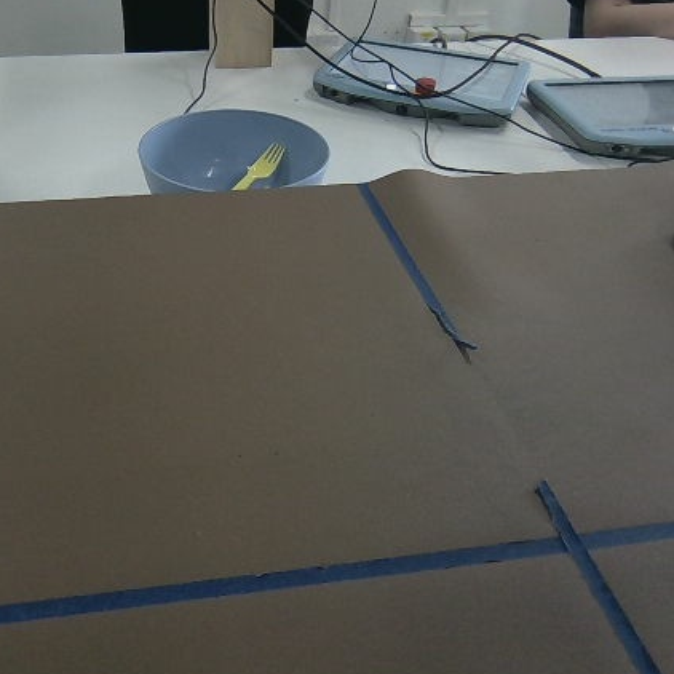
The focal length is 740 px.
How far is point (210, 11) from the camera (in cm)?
116.7
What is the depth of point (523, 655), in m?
0.339
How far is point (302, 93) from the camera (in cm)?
112.7
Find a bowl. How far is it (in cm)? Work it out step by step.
Location: (197, 150)
Opposite edges: (139, 154), (327, 146)
Size in pixels = sqrt((327 - 139)**2 + (154 - 146)**2) = 188 px
Real size ~ 19.4 cm
Depth = focal length * real size / size in pixels = 740 * 19.4 / 188 = 76.4 cm
